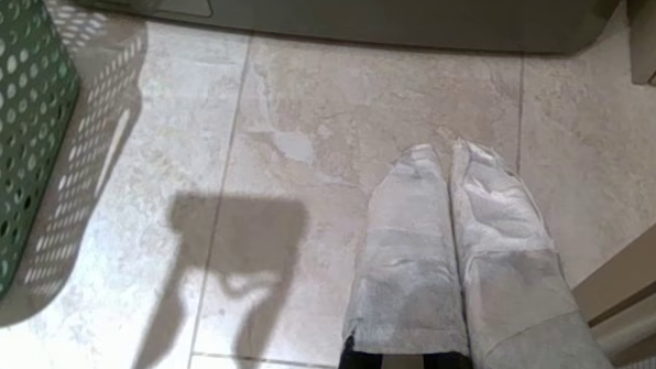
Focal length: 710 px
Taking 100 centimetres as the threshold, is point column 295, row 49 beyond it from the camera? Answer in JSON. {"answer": false}
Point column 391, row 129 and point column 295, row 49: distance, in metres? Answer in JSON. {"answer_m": 0.147}
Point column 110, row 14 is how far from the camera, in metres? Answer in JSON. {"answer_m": 0.849}
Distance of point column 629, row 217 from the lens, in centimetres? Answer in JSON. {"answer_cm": 73.4}
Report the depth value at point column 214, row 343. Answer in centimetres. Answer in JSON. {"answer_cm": 71.6}
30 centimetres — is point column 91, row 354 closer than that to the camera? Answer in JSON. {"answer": false}
